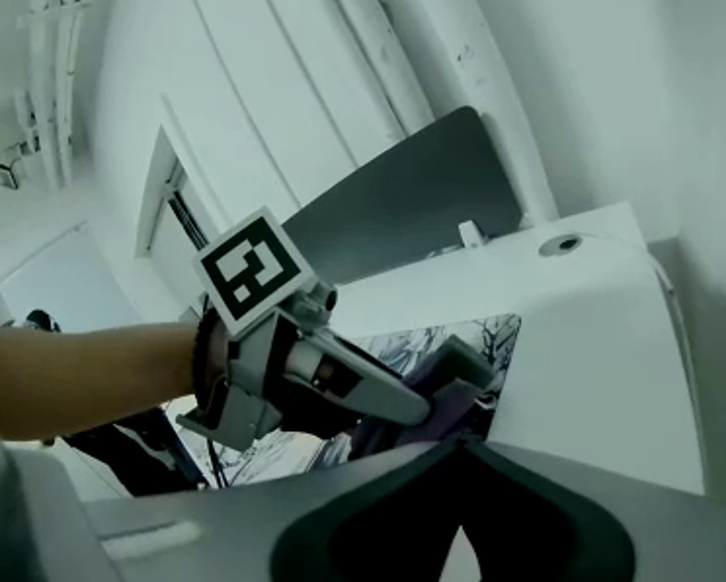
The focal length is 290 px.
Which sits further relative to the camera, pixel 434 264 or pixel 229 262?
pixel 434 264

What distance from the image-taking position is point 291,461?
0.330 m

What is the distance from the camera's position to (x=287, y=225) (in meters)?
0.901

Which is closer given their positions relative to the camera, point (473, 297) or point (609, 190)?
point (473, 297)

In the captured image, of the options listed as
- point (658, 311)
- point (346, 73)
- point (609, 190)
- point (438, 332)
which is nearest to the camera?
point (658, 311)

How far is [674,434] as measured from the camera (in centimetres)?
9.7

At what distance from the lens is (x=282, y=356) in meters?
0.198

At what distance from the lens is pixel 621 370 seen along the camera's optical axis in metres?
0.157

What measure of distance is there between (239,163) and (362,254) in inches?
26.35

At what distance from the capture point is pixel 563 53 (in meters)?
0.374

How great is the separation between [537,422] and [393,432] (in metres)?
0.107

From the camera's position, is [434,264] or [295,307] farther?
[434,264]

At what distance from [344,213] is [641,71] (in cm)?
68.2

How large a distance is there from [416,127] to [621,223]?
17.13 inches

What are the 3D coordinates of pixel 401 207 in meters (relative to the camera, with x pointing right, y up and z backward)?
(0.077, 0.179, -0.629)

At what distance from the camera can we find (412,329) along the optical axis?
42.8 centimetres

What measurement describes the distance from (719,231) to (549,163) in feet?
1.227

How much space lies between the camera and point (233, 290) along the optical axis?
193mm

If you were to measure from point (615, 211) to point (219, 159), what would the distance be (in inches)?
52.12

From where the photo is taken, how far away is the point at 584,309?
0.234 metres

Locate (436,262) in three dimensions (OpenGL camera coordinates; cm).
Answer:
(15.4, 6.2, -62.2)

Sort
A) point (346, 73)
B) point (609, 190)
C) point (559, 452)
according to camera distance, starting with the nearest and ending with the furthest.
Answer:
point (559, 452), point (609, 190), point (346, 73)

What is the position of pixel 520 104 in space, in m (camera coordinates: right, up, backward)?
(0.254, 0.339, -0.421)
